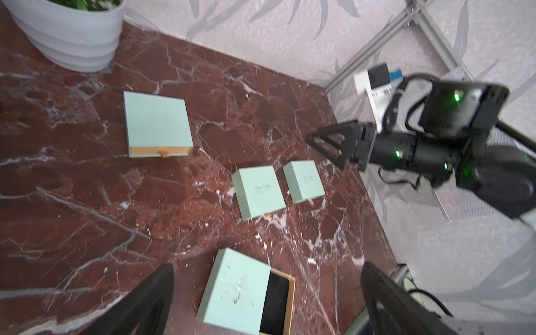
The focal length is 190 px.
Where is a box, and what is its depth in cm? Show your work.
Location: (159, 134)
Endpoints: (157, 96), (160, 156)
Size in pixels = √((160 − 157)² + (156 − 96)²) = 60 px
Real size ≈ 9.9 cm
Depth = focal length × real size ÷ size in pixels = 190 × 9.9 ÷ 60 = 31.4 cm
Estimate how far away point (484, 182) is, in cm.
22.6
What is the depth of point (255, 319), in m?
0.286
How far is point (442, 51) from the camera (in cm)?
56.4
